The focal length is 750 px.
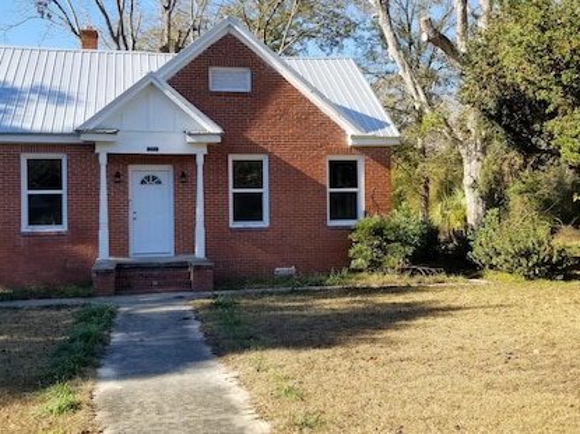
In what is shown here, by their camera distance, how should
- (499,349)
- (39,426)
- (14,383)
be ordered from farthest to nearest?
(499,349) → (14,383) → (39,426)

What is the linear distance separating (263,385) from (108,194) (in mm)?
10170

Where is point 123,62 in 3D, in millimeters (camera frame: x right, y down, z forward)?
(-4212, -3931, 19071)

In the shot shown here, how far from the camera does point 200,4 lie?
34.5 meters

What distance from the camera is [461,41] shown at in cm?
2078

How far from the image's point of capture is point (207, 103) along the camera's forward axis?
16.8m

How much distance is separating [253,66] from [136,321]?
25.5 ft

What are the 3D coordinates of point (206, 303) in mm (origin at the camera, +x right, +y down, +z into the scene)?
(-1456, 1506, 13055)

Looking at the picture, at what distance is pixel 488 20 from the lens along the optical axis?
58.7 feet

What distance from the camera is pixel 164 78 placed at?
54.2ft

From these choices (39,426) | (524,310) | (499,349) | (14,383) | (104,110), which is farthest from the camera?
(104,110)

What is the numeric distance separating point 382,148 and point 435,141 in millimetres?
11451

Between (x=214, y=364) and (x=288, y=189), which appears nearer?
(x=214, y=364)

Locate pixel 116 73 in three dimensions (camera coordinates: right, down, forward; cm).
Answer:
(-426, -354, 1851)

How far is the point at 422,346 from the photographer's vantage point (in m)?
8.81

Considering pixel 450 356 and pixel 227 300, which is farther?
pixel 227 300

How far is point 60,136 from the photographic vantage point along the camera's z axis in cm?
1575

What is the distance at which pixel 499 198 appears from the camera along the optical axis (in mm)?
22582

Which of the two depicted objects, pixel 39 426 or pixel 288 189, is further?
pixel 288 189

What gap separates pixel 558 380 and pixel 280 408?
9.03ft

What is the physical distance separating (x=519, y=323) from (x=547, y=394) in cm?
425

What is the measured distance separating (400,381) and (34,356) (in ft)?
13.8

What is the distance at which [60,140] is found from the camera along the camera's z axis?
15.8m
